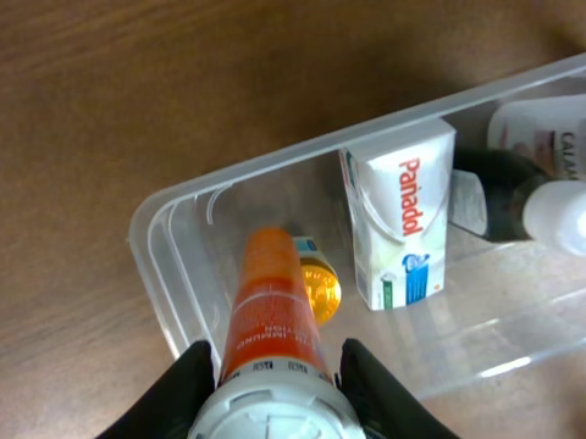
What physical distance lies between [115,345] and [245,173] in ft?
0.622

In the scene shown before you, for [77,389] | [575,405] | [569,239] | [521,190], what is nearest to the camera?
[569,239]

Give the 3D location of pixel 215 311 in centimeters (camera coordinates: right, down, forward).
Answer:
(-5.5, 6.5, 27.7)

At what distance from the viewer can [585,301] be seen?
0.312 metres

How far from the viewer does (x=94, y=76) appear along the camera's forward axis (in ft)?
0.774

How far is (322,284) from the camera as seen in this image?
219 millimetres

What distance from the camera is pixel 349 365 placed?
0.082 meters

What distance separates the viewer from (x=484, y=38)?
0.257m

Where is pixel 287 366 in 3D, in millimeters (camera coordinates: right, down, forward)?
(-1, 29, 78)

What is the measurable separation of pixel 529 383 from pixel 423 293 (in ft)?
0.495

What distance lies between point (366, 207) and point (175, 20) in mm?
160

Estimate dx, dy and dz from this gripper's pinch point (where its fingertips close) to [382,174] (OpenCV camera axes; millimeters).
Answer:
(47, -55, 96)

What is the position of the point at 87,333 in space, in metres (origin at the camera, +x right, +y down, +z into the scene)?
(-0.143, 0.079, 0.270)

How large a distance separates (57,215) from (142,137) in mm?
76

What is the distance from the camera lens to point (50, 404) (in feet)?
0.911

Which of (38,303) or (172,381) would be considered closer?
(172,381)

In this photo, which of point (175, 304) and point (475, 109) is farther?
point (475, 109)

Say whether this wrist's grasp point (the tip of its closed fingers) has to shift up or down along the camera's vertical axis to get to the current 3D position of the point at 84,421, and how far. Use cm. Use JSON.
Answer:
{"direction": "down", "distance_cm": 11.4}

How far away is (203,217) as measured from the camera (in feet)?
0.857

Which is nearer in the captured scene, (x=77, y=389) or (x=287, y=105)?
(x=287, y=105)

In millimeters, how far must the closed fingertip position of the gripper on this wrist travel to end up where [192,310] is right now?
102

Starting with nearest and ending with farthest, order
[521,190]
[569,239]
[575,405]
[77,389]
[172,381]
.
1. [172,381]
2. [569,239]
3. [521,190]
4. [77,389]
5. [575,405]

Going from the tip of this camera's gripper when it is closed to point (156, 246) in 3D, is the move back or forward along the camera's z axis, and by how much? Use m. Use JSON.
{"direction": "forward", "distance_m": 0.072}

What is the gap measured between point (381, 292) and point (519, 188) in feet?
0.326

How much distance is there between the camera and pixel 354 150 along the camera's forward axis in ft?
0.623

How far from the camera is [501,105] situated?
0.267 m

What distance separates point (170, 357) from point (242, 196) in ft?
0.420
